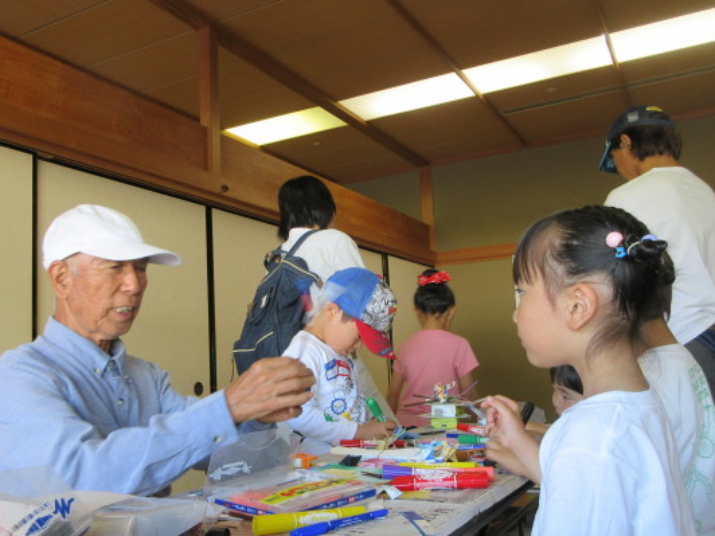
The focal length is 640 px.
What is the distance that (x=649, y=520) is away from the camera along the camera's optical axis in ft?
2.72

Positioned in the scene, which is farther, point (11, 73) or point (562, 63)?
point (562, 63)

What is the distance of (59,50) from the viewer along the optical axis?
149 inches

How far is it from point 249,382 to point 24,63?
78.7 inches

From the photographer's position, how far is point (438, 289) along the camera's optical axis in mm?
3517

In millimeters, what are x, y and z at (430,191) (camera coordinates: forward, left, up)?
(6246, -714, 743)

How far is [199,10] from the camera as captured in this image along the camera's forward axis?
3.51 metres

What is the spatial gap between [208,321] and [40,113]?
1256 millimetres

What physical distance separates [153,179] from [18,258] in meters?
0.78

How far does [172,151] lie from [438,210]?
356 cm

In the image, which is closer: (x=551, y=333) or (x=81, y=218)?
(x=551, y=333)

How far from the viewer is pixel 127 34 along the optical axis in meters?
3.63

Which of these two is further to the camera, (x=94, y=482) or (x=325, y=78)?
(x=325, y=78)

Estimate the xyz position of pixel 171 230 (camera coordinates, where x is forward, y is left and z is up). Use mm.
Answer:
(3091, 903, 181)

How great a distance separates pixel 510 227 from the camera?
19.5ft

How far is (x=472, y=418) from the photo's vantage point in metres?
2.31

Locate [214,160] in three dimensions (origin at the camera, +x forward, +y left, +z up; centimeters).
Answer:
(336, 75, 56)

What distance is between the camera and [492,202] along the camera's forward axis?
6029 millimetres

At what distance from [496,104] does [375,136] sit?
1022 millimetres

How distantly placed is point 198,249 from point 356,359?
4.04 feet

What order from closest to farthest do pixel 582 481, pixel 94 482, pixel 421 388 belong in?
pixel 582 481
pixel 94 482
pixel 421 388

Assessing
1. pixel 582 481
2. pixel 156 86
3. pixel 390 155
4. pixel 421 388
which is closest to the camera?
pixel 582 481

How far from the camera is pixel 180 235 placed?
314cm
